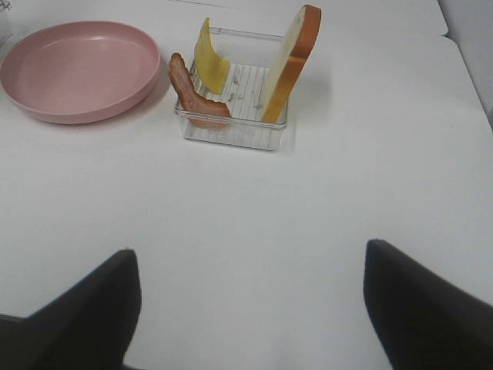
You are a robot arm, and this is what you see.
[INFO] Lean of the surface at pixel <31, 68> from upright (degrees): 74°
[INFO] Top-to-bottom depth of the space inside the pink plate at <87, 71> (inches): 0.9 in
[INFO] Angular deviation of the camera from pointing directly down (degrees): 38°
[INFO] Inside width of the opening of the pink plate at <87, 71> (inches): 7.7 in
